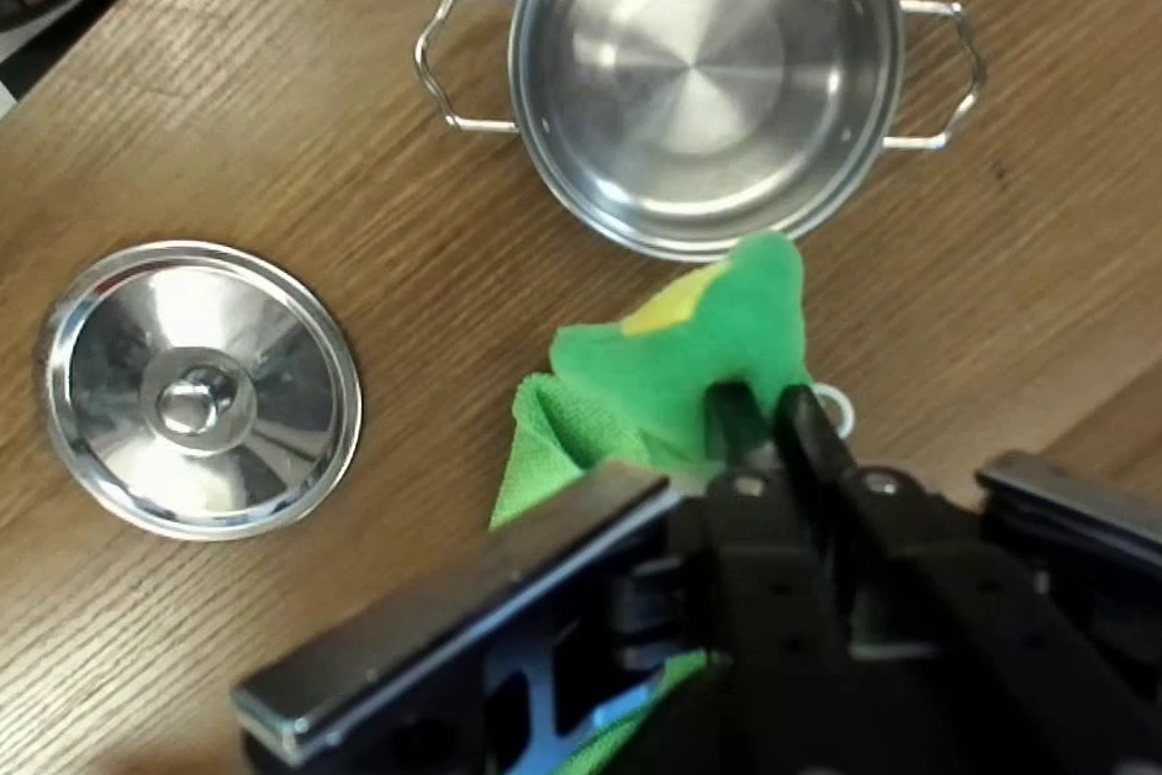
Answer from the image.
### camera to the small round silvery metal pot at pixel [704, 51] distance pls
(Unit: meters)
0.258 m.

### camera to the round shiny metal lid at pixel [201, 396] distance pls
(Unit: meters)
0.283 m.

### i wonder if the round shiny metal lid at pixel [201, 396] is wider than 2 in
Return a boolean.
True

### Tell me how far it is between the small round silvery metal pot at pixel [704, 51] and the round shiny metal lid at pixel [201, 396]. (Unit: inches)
7.3 in.

